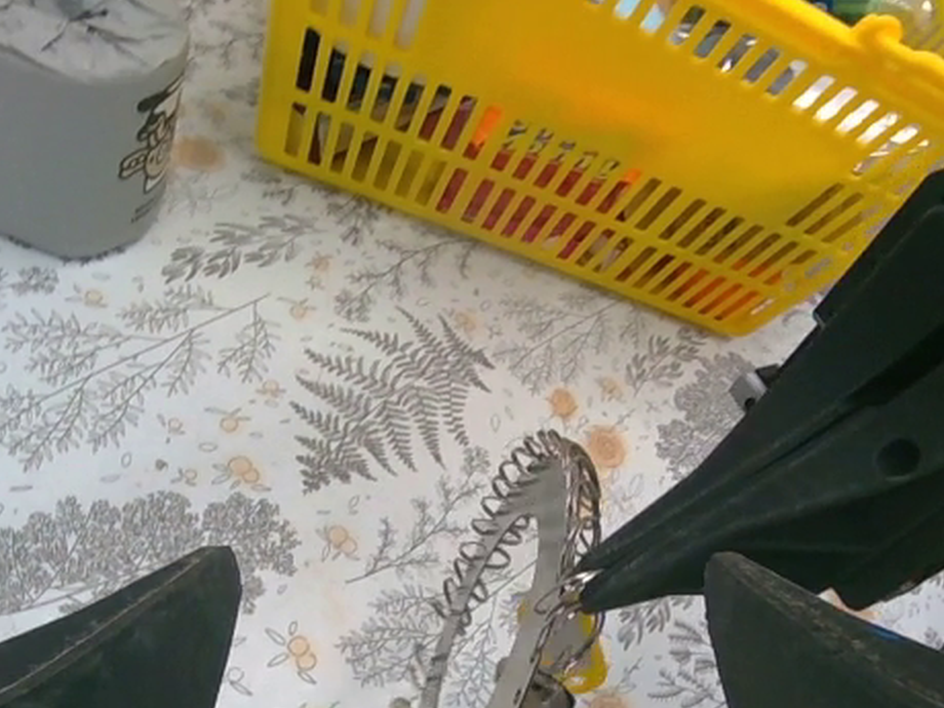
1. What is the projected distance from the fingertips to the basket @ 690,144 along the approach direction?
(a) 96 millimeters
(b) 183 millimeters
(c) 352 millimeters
(c) 352 millimeters
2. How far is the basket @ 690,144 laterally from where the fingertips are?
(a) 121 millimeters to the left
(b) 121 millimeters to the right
(b) 121 millimeters to the right
